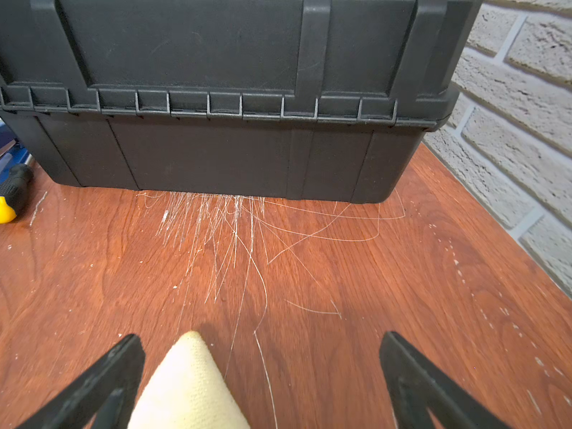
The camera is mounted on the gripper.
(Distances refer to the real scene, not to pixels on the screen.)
Between point [461, 232] and point [356, 117], the distance is 16.8 cm.
Measured from the camera, the farther of point [499, 69] and point [163, 86] is point [499, 69].
In camera coordinates, point [273, 250] has a depth of 22.3 cm.
